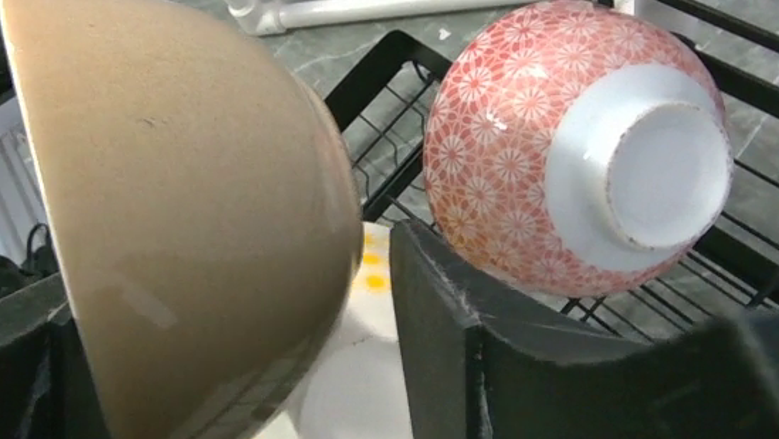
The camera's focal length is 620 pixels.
TCP approach offset of the pink-patterned bowl located at (531, 115):
2.1 in
the tan bowl located at (189, 228) side relative to gripper (left/right):
Left
the pink-patterned bowl located at (531, 115) lateral offset from jaws:
3.0 in right
the tan bowl located at (189, 228) camera depth:
3.8 in
